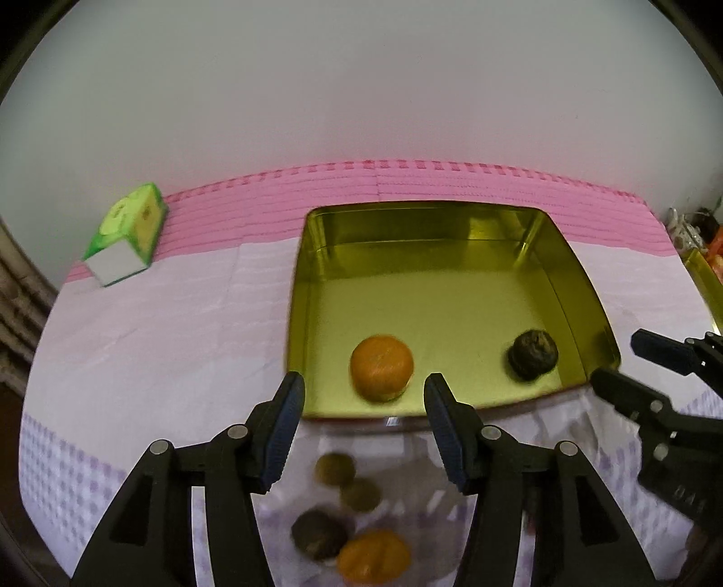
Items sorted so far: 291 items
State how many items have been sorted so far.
So far, 291 items have been sorted.
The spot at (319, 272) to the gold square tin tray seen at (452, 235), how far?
About 13.6 cm
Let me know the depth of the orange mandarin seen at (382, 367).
About 16.9 cm
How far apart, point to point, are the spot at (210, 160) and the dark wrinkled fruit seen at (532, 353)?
About 46.7 cm
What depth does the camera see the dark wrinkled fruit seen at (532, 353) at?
About 17.5 cm
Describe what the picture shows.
A wrist-view camera looks past black gripper fingers at a table where a shiny gold tray holds a round orange fruit and a dark wrinkled item, with more round items in front of it.
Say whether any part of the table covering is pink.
Yes, a band of the table covering is pink.
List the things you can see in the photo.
There are gold trays, round orange fruits, dark round items, small greenish-brown round items, a green-and-white box, a pink, white and purple checked table covering, and black gripper fingers.
